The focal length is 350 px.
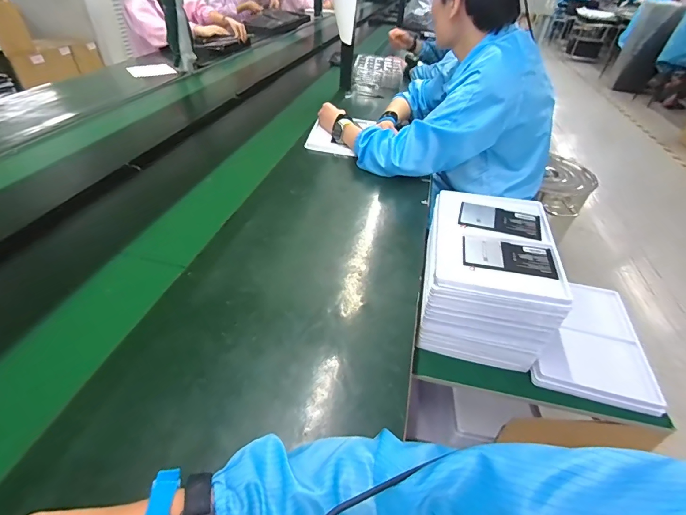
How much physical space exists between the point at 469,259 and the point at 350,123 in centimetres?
52.1

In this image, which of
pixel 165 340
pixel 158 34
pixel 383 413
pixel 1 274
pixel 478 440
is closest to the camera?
pixel 383 413

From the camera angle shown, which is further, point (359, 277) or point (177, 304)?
point (359, 277)

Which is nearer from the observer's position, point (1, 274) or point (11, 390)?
point (11, 390)

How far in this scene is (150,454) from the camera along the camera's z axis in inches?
15.03

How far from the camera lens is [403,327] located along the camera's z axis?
54.3 centimetres

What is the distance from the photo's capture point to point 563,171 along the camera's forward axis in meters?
1.48

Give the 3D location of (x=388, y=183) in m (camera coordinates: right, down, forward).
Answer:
(0.115, -0.188, 0.890)

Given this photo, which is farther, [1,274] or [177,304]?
[1,274]

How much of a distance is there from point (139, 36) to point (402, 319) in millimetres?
2062

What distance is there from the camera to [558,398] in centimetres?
72.6

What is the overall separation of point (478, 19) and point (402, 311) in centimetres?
71.2

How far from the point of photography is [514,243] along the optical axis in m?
0.74

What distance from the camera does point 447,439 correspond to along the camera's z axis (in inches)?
36.73

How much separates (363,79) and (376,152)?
0.75m

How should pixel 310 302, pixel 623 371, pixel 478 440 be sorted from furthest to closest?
pixel 478 440
pixel 623 371
pixel 310 302

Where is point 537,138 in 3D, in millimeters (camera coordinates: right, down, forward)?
(487, -298, 882)

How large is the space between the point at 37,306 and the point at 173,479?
1.04 m

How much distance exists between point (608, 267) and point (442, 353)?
1.57 m

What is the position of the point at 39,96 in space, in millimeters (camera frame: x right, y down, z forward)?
(-1032, -549, 1199)

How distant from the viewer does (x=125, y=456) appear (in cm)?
38.0

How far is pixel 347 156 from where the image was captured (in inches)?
37.61

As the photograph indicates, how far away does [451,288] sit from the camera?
657 millimetres
